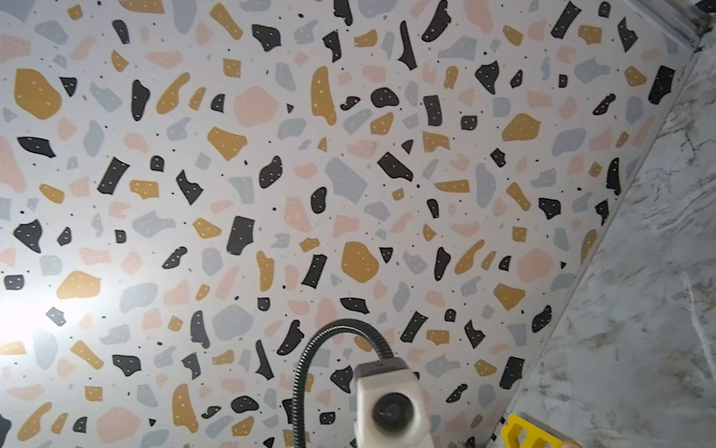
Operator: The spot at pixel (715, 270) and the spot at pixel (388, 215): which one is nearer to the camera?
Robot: Of the spot at pixel (388, 215) and the spot at pixel (715, 270), the one nearer the lens is the spot at pixel (715, 270).
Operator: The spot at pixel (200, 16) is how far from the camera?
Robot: The spot at pixel (200, 16) sits 634mm from the camera.
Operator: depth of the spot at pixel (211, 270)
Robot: From where the picture was taken, the spot at pixel (211, 270) is about 657mm away.
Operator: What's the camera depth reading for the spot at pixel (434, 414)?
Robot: Relative to the camera, the spot at pixel (434, 414) sits at a depth of 712mm.
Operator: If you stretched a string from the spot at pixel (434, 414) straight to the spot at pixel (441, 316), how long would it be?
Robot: As the crow flies, the spot at pixel (434, 414) to the spot at pixel (441, 316) is 162mm.
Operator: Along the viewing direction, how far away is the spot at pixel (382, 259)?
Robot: From the viewpoint of this photo, the spot at pixel (382, 259) is 685mm away.
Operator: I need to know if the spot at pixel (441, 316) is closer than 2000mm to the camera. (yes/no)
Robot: yes
